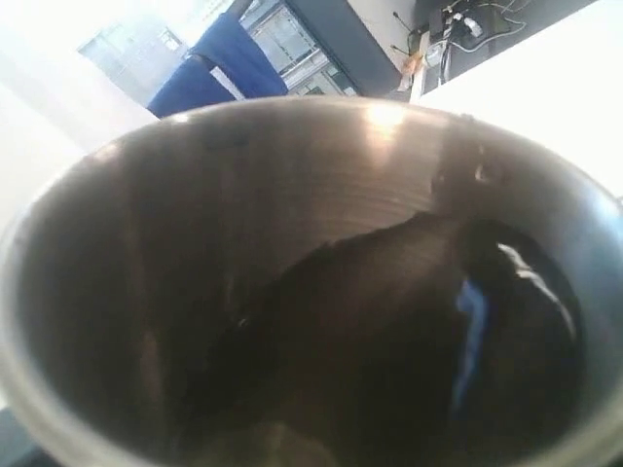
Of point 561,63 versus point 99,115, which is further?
point 99,115

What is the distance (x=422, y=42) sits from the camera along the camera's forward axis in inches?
71.73

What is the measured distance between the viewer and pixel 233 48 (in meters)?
1.375

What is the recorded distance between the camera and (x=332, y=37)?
71.44 inches

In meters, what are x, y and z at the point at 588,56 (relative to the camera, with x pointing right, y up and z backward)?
(0.235, 0.131, -0.408)

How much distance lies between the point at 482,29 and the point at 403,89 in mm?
323

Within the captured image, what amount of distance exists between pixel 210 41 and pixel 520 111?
1087 millimetres

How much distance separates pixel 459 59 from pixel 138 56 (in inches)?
72.16

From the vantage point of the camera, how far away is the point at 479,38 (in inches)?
63.98

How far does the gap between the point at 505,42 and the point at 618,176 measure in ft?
4.528

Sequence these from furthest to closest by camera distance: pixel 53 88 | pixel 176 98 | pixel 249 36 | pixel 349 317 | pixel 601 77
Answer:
pixel 249 36 > pixel 176 98 > pixel 53 88 > pixel 601 77 > pixel 349 317

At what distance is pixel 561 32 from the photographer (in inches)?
17.81

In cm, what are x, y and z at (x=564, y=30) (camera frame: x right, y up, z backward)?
(23.6, 16.9, -45.1)

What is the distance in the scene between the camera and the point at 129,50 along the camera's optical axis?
8.745 feet

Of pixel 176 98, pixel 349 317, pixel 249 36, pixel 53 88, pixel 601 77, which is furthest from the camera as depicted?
pixel 249 36

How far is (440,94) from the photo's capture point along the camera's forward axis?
0.525 meters

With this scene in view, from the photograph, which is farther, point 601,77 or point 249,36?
point 249,36

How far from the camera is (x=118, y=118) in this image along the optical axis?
0.580 meters

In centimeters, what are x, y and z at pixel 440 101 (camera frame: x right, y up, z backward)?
(13.9, 11.8, -51.5)

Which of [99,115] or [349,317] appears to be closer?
[349,317]

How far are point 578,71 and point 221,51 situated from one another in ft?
3.627

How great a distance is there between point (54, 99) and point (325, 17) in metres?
1.417

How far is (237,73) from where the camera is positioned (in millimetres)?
1365
